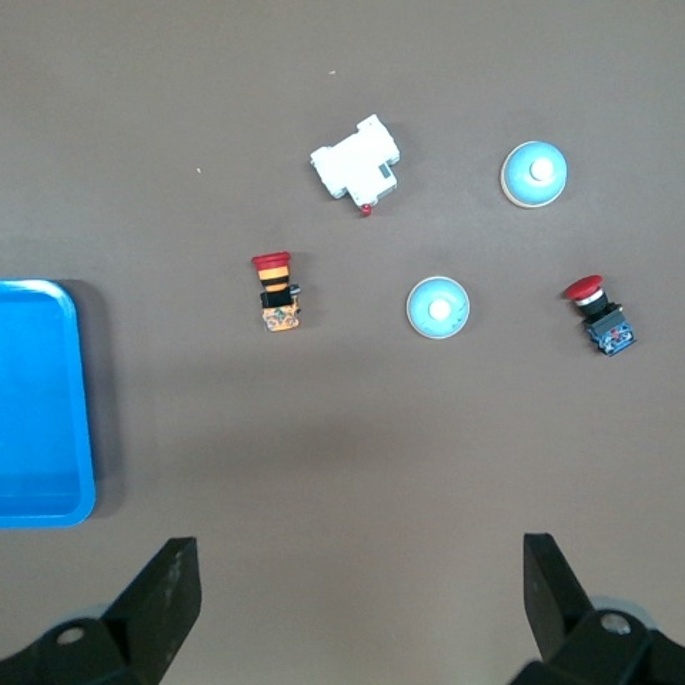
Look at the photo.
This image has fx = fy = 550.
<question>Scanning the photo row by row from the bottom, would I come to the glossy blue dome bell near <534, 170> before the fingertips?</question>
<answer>no</answer>
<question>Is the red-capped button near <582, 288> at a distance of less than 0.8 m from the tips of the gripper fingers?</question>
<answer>yes</answer>
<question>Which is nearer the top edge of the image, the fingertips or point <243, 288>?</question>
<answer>point <243, 288></answer>
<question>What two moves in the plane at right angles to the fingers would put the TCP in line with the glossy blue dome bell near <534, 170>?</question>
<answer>0.144 m to the right / 0.182 m up</answer>
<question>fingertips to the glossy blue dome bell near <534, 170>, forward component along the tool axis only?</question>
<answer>0.380 m</answer>
